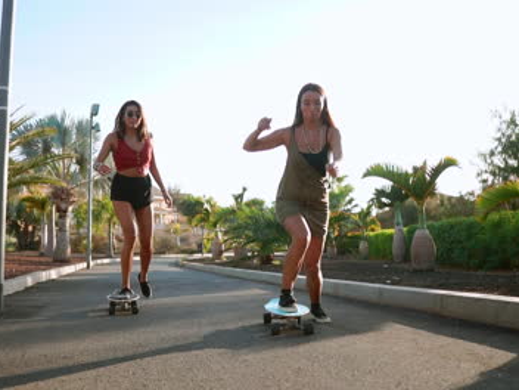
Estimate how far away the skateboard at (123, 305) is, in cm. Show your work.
Edge pixels: (107, 304), (139, 304)
Physical size ≈ 34.4 cm
Size in pixels = 139 - 107 = 32 px
Focal length ≈ 510 px
Depth = focal length × physical size / size in pixels = 510 × 34.4 / 32 = 548.2 cm
